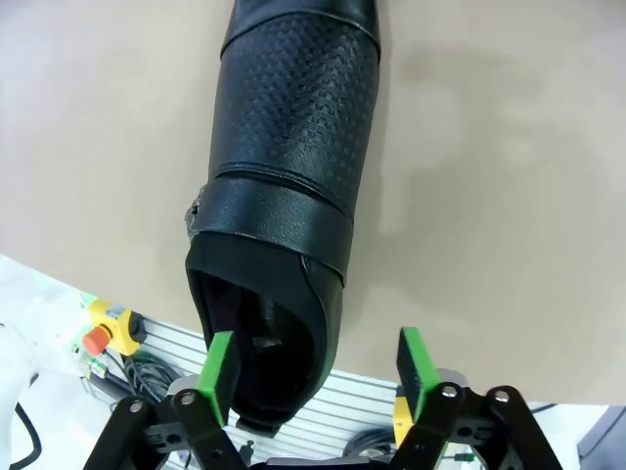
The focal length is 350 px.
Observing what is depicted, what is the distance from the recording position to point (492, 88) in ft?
0.525

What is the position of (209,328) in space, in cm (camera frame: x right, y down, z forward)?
(-5.2, 4.4, 17.2)

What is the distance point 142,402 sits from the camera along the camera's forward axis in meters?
0.092

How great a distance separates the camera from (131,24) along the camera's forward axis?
0.192 m

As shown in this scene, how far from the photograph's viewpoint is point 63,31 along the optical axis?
0.672ft

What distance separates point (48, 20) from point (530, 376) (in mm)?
502

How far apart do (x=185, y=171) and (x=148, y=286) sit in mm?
120

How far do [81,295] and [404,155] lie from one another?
588 millimetres

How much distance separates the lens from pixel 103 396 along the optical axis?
705 millimetres

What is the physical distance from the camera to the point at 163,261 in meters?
0.272

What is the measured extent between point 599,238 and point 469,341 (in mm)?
116

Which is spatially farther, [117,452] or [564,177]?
[564,177]

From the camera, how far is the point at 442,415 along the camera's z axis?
86mm

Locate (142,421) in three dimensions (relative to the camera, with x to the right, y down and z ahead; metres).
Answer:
(-0.049, 0.052, 0.086)

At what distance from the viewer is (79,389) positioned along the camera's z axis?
0.751 m

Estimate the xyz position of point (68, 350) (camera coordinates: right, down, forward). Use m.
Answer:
(-0.421, 0.187, 0.496)

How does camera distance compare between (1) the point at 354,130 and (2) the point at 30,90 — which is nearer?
(1) the point at 354,130

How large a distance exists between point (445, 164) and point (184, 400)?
0.559 ft

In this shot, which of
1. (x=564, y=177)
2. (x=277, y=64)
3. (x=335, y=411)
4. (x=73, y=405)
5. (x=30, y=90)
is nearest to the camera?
(x=277, y=64)

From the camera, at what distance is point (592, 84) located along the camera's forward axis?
5.48 inches

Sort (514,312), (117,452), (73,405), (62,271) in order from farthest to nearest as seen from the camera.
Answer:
(73,405)
(62,271)
(514,312)
(117,452)

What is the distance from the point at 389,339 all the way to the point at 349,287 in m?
0.051
